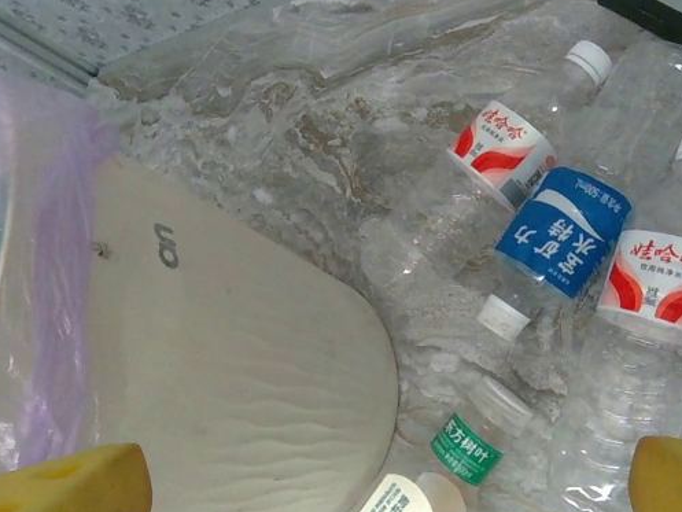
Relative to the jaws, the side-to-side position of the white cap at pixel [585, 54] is 139 mm to the right.
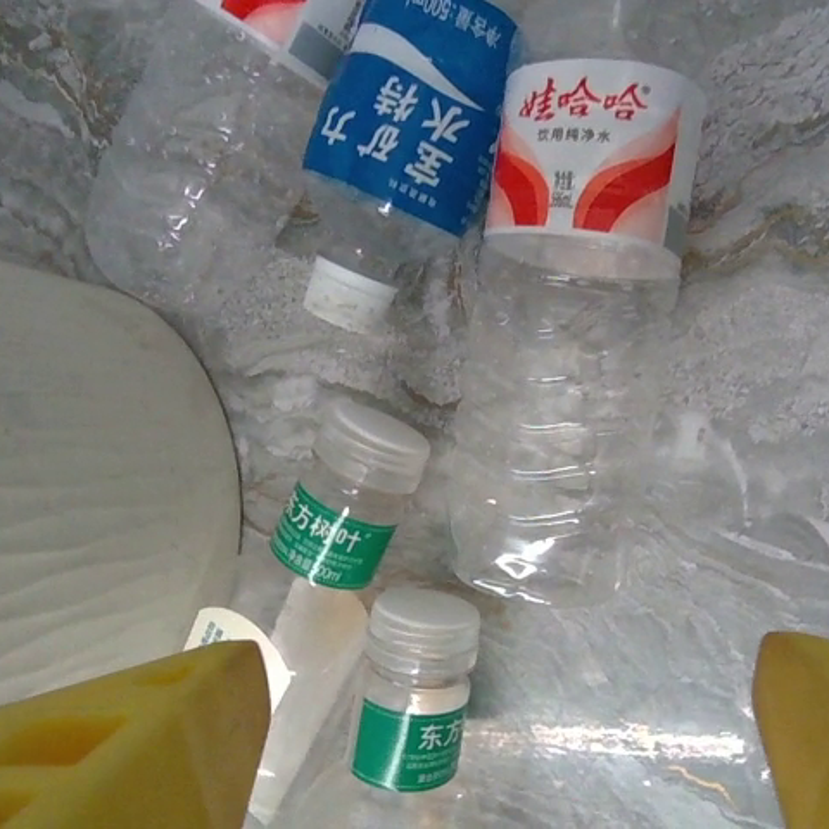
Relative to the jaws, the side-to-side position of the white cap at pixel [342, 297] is 57 mm to the left.
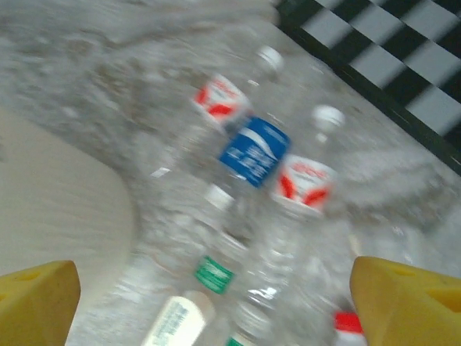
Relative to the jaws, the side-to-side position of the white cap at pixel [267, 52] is 71 mm to the right.
